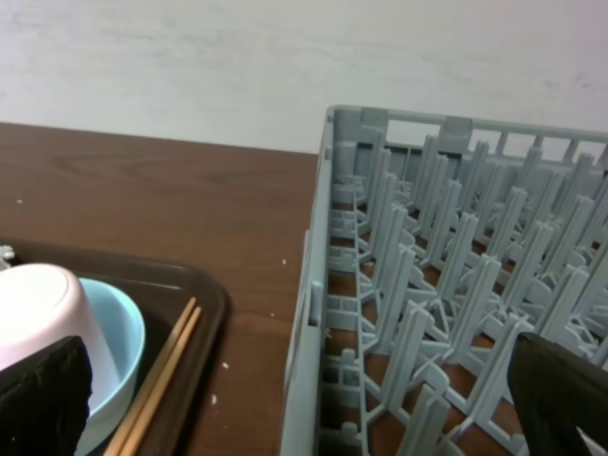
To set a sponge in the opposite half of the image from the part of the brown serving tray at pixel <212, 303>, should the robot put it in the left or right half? right
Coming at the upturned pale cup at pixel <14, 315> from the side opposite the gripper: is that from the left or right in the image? left
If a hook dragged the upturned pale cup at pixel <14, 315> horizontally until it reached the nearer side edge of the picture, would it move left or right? left
